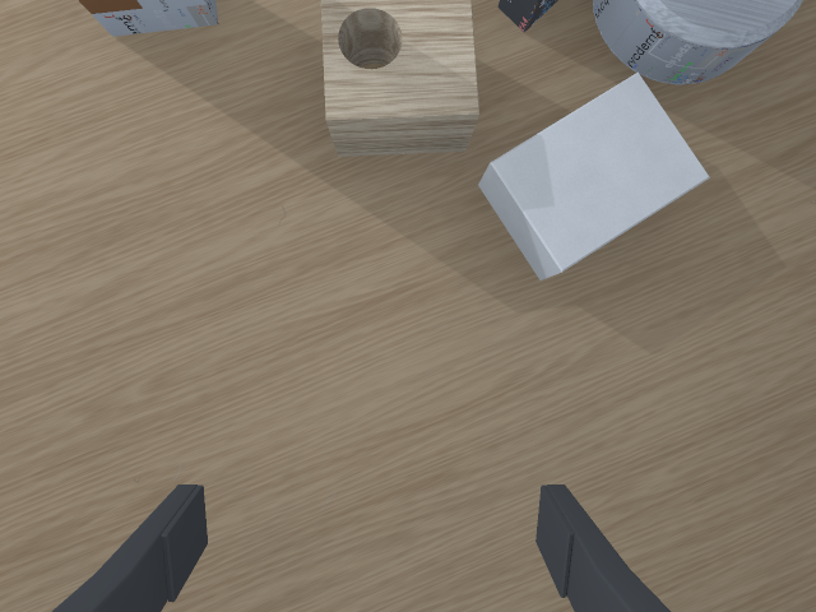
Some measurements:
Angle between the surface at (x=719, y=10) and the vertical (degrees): 90°
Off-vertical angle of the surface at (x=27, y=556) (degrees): 90°
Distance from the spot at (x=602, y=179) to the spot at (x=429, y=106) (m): 0.08 meters
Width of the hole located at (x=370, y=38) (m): 0.03 meters
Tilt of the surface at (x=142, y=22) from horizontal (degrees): 90°
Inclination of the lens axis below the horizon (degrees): 86°
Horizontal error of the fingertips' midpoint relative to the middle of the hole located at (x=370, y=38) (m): 0.17 meters
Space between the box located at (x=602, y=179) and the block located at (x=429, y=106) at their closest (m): 0.02 meters
